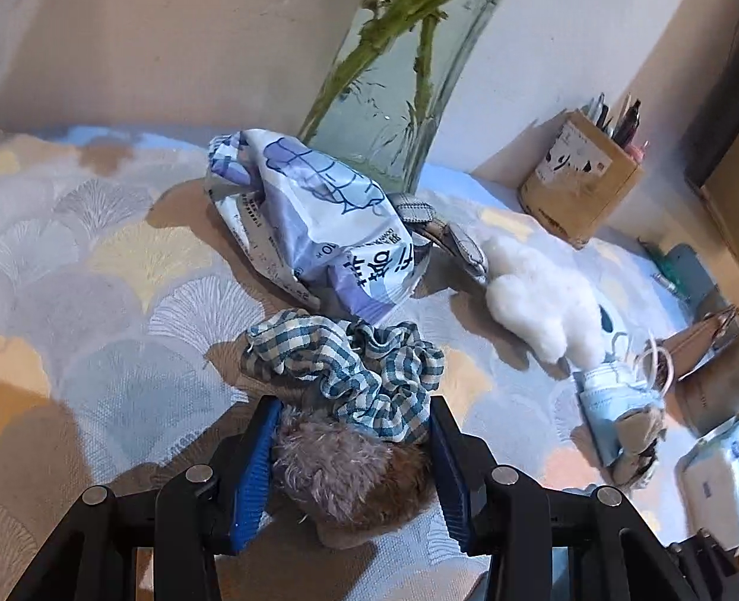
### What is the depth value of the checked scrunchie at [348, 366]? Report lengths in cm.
10.8cm

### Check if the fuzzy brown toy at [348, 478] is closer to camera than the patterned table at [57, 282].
yes

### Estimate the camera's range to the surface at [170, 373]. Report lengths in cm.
11.7cm

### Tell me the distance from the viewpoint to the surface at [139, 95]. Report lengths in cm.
19.9cm

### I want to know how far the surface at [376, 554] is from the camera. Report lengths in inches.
4.1in

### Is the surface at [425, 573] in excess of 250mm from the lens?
no

